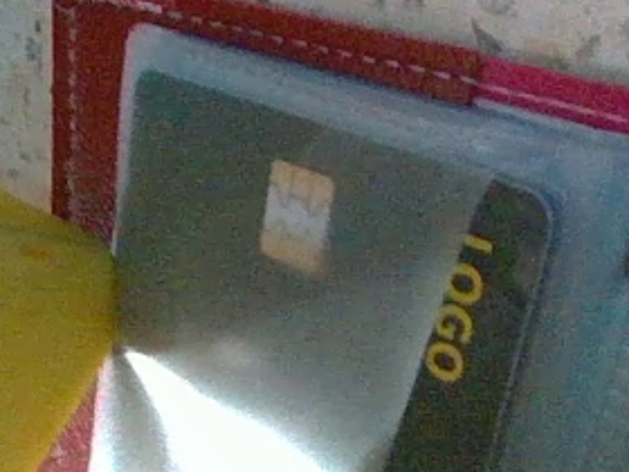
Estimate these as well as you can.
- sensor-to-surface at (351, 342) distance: 102 mm
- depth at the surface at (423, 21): 96 mm
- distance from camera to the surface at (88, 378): 114 mm
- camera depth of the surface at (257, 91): 103 mm
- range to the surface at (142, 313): 116 mm
